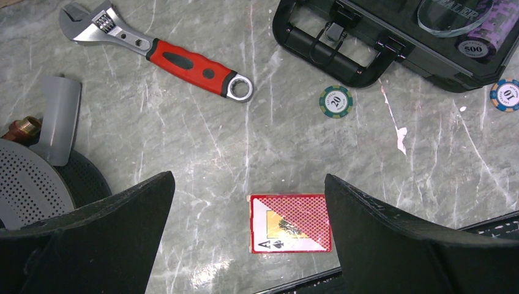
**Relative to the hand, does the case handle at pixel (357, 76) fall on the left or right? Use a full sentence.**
The side of the gripper that the case handle at pixel (357, 76) is on is the right.

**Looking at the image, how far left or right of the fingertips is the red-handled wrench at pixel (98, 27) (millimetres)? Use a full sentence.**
Laterally, the red-handled wrench at pixel (98, 27) lies away from the gripper tips by 191 mm left.

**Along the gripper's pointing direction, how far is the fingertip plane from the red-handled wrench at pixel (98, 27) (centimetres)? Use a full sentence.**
Projected onto the approach axis, the distance from the fingertips to the red-handled wrench at pixel (98, 27) comes to 23.1 cm.

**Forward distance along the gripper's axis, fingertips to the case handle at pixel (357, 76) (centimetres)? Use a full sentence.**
Ignoring sideways offset, the case handle at pixel (357, 76) is ahead of the fingertips along the gripper's axis by 17.3 cm.

